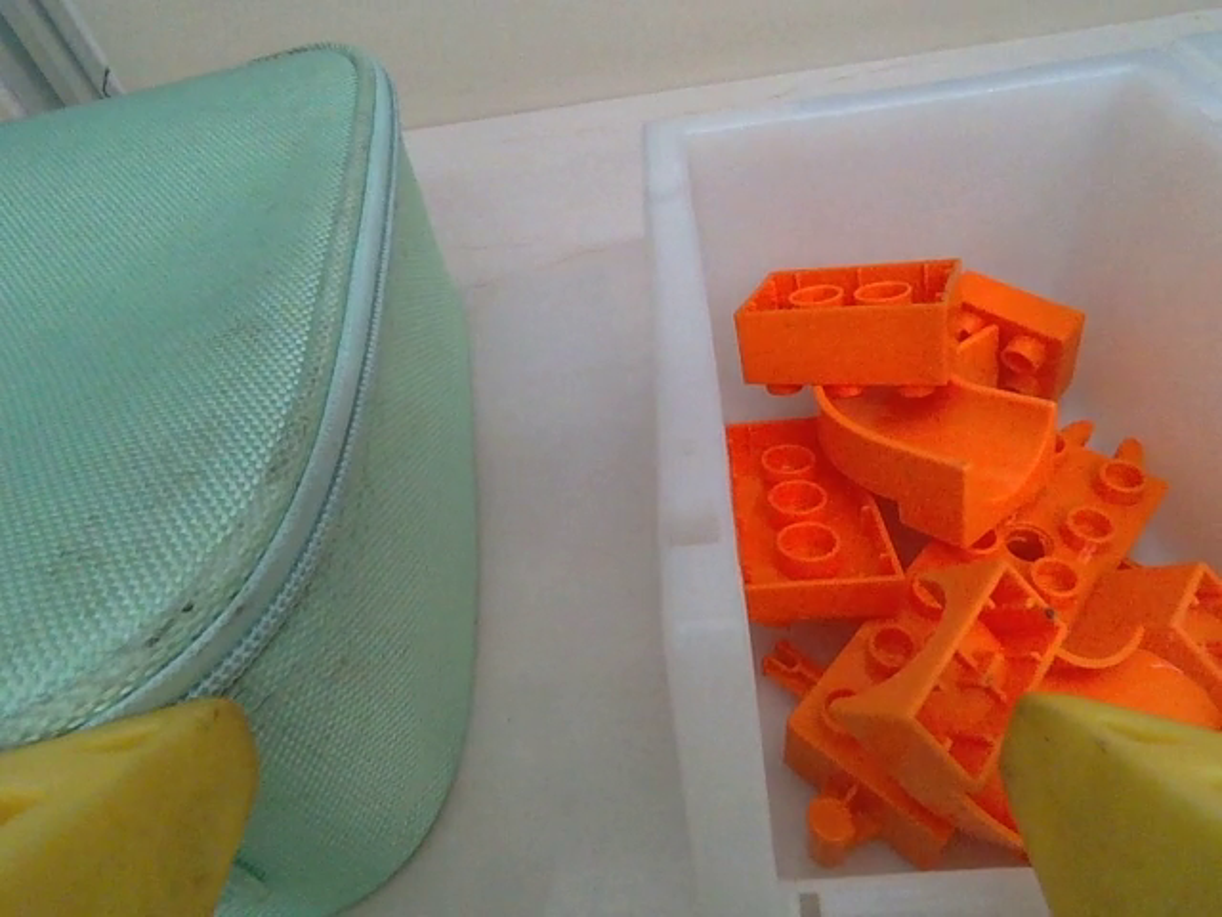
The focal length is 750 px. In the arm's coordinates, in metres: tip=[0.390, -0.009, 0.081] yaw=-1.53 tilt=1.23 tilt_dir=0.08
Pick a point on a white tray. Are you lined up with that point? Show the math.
White tray: pixel (688, 480)
Spot straight below the gripper: (667, 885)
Gap right in the image ≈ 0.010 m
Gap up in the image ≈ 0.030 m
Image right, in the arm's axes = (cos(yaw), sin(yaw)) = (cos(-1.53), sin(-1.53)) = (0.041, -0.999)
Image up, in the arm's axes = (-sin(yaw), cos(yaw)) = (0.999, 0.041)
Move = gap right · image right + gap up · image up = 0.010 · (0.041, -0.999) + 0.030 · (0.999, 0.041) = (0.030, -0.009) m
New position = tip + move = (0.390, -0.009) + (0.030, -0.009) = (0.420, -0.018) m
Length of the move = √(0.030² + (-0.009)²) = 0.031 m
Lined up (within 0.02 m)? 0.031 ≥ 0.02, so no
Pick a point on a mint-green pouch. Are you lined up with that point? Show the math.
Mint-green pouch: pixel (193, 383)
Spot straight below the gripper: (667, 885)
Gap right in the image ≈ -0.064 m
Gap up in the image ≈ 0.050 m
Image right, in the arm's axes = (cos(yaw), sin(yaw)) = (cos(-1.53), sin(-1.53)) = (0.041, -0.999)
Image up, in the arm's axes = (-sin(yaw), cos(yaw)) = (0.999, 0.041)
Move = gap right · image right + gap up · image up = -0.064 · (0.041, -0.999) + 0.050 · (0.999, 0.041) = (0.047, 0.066) m
New position = tip + move = (0.390, -0.009) + (0.047, 0.066) = (0.437, 0.057) m
Length of the move = √(0.047² + 0.066²) = 0.081 m
Lined up (within 0.02 m)? 0.081 ≥ 0.02, so no
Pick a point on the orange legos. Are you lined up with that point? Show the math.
Orange legos: pixel (917, 554)
Spot straight below the gripper: (667, 885)
Gap right in the image ≈ 0.055 m
Gap up in the image ≈ 0.052 m
Image right, in the arm's axes = (cos(yaw), sin(yaw)) = (cos(-1.53), sin(-1.53)) = (0.041, -0.999)
Image up, in the arm's axes = (-sin(yaw), cos(yaw)) = (0.999, 0.041)
Move = gap right · image right + gap up · image up = 0.055 · (0.041, -0.999) + 0.052 · (0.999, 0.041) = (0.054, -0.053) m
New position = tip + move = (0.390, -0.009) + (0.054, -0.053) = (0.444, -0.062) m
Length of the move = √(0.054² + (-0.053)²) = 0.076 m
Lined up (within 0.02 m)? 0.076 ≥ 0.02, so no
